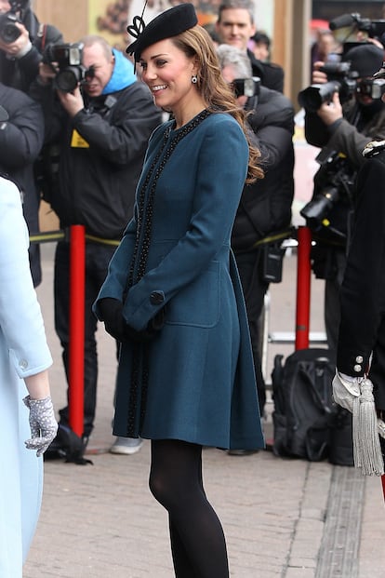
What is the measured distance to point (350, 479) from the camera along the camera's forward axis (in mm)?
12719

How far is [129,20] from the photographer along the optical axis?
30437 mm

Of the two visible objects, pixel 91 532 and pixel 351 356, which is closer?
pixel 351 356

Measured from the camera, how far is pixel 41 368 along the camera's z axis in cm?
663

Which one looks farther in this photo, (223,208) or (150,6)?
(150,6)

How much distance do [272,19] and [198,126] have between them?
27338 millimetres

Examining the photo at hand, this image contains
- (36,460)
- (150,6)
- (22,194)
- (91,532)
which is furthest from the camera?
(150,6)

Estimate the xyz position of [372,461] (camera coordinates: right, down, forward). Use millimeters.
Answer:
(551, 527, 7738)

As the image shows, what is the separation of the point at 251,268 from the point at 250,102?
2.89 feet

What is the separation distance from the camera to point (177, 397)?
7684 millimetres

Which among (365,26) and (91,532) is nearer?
(91,532)

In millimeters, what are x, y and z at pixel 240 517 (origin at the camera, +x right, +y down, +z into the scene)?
(216, 1030, 11375)

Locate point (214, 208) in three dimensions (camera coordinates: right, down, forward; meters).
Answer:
(0.07, -0.24, 7.67)

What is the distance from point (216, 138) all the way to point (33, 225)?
553cm

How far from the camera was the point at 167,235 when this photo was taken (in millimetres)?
7906

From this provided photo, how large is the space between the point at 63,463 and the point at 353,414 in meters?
5.61

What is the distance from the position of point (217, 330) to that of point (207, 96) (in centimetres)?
77

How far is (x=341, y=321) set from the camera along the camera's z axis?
7.73 m

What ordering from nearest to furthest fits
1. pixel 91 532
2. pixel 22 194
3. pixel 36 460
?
pixel 36 460 < pixel 91 532 < pixel 22 194

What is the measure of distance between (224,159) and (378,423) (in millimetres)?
934

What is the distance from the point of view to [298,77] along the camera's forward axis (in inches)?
1490

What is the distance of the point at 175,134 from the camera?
8039 millimetres

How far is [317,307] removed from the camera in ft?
77.8
